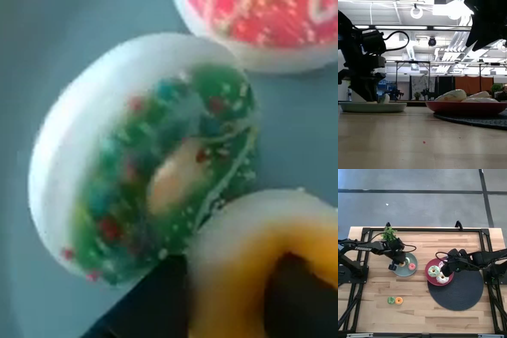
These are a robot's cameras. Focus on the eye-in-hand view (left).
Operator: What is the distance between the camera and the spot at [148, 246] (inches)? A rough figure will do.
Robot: The range from the camera to the spot at [148, 246] is 4 inches.
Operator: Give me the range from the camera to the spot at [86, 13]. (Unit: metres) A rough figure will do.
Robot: The camera is separated from the spot at [86, 13] by 0.13 metres.
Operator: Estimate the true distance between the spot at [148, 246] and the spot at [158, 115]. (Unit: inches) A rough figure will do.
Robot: The spot at [158, 115] lies at a distance from the spot at [148, 246] of about 1 inch.
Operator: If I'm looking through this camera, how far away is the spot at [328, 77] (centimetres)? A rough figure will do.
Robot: In camera coordinates, the spot at [328, 77] has a depth of 12 centimetres.
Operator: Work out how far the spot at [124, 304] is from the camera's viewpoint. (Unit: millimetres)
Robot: Along the camera's viewing axis, the spot at [124, 304] is 81 millimetres out.
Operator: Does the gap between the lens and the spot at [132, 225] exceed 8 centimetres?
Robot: Yes
